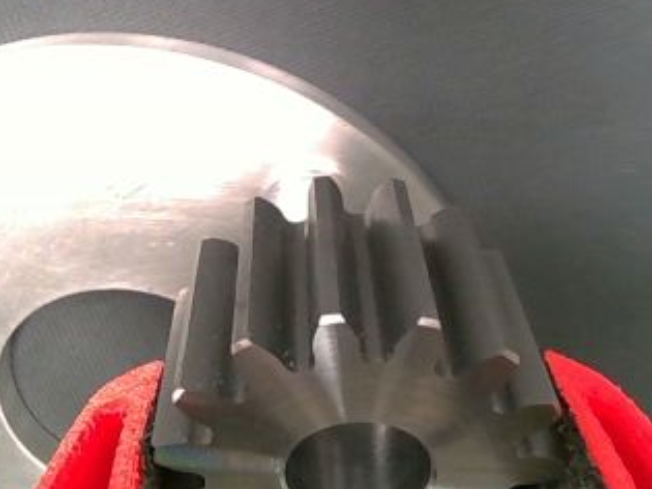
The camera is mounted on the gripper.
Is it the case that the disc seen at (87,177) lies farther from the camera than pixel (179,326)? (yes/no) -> Yes.
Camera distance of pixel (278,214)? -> 9.8 centimeters.
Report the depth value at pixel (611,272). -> 14.4 centimeters.
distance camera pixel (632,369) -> 15.5 centimeters.
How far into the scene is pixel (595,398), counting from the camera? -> 8.4 centimeters.
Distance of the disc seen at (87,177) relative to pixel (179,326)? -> 4.6 centimeters.
